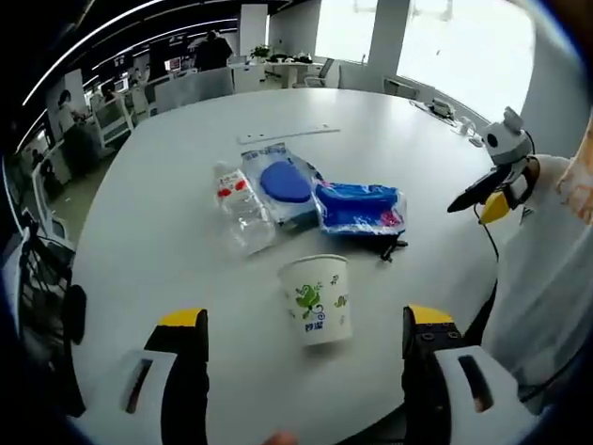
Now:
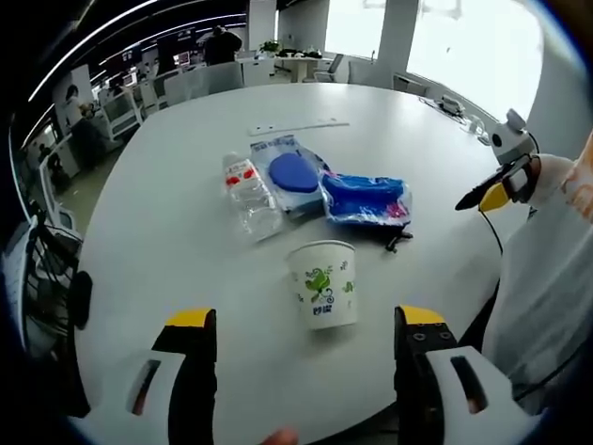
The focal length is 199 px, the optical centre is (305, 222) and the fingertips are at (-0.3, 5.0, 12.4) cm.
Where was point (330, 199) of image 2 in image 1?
[323, 210]
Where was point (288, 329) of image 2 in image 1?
[283, 344]
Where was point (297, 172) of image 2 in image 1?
[289, 182]
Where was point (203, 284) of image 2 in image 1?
[196, 297]
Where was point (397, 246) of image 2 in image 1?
[392, 254]
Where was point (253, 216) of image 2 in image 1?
[245, 229]
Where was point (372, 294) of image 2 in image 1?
[368, 305]
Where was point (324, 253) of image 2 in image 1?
[314, 269]
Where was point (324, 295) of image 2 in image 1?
[315, 312]
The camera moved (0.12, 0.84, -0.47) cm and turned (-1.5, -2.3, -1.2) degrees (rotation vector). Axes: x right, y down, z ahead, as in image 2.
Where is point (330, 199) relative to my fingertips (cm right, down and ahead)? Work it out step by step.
Match in image 1: (323, 210)
Lens distortion: small
With the camera's turn undone = (323, 210) rotated by (1.5, 2.3, 1.2) degrees = (331, 205)
Shift in y = 205 − 199 = 6 px, too small to triangulate
Depth by eye ≈ 25.4 cm
Right of the camera = (x − centre x) × depth / focal length = (330 − 305) × 25.4 / 199 = 3.2 cm
Down from the camera = (y − centre y) × depth / focal length = (199 − 222) × 25.4 / 199 = -2.9 cm
From the fingertips = (right, down, depth) − fingertips = (3.2, -2.9, 25.4) − (-0.3, 5.0, 12.4) = (3.5, -7.9, 13.0) cm
Would the fingertips close on that exact spot? no
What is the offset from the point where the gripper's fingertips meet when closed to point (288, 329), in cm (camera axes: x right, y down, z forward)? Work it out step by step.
Match in image 1: (283, 344)
Lens distortion: too large to triangulate
Depth by eye ≈ 19.1 cm
Right of the camera ≈ -1.8 cm
Down from the camera ≈ 11.5 cm
From the fingertips = (right, down, depth) − fingertips = (-1.8, 11.5, 19.1) − (-0.3, 5.0, 12.4) = (-1.5, 6.5, 6.7) cm
Would the fingertips close on that exact spot? no
